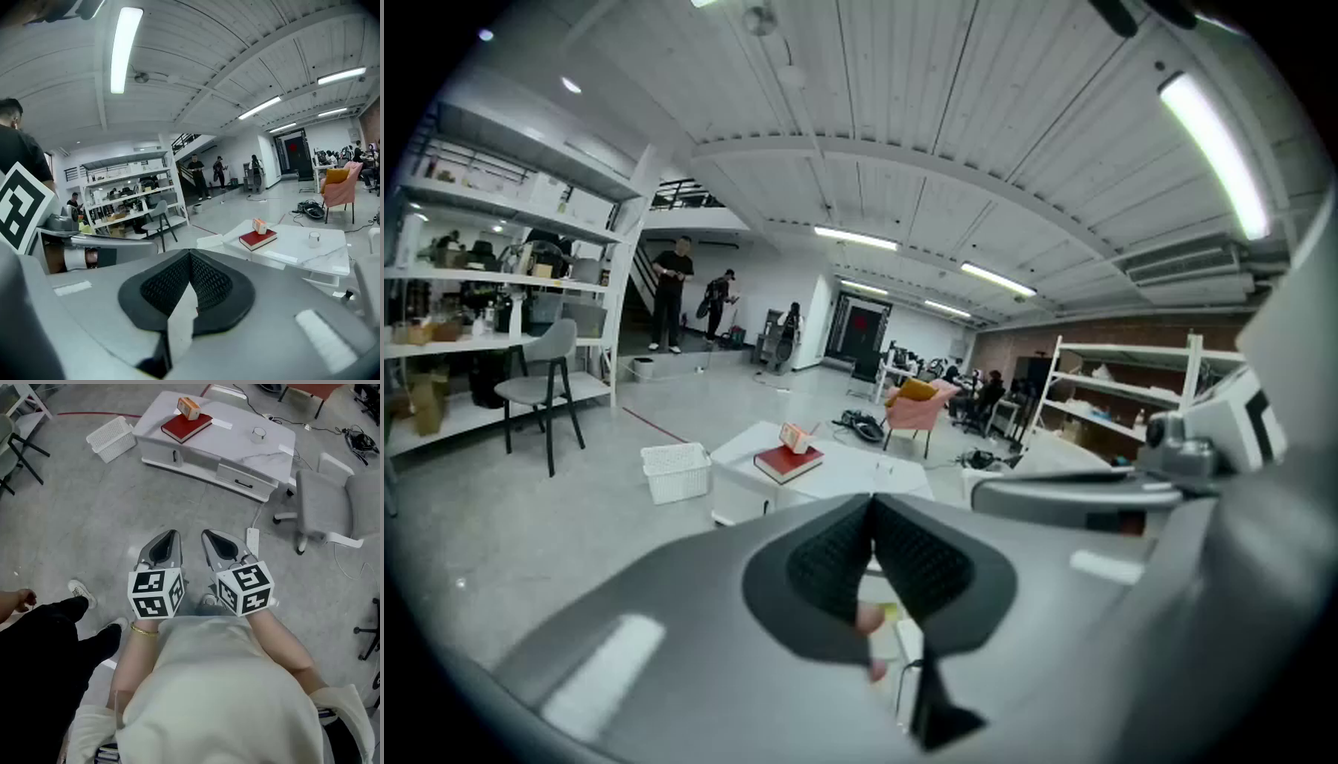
Does the book seen at (787, 465) sit beyond the 1.1 meters mark from the camera? No
Depth estimate for the point at (1058, 343), please. Measure in metres. 2.71
What's the distance to the point at (862, 204) from the camera position, in metres? 2.59
Could you check which is nearer to the camera, the point at (971, 284) or the point at (878, 308)? point at (971, 284)
Tell me the distance between the camera and the point at (967, 186). Measure in metres. 1.55
What's the range from the camera to the point at (885, 468), in metres? 1.12
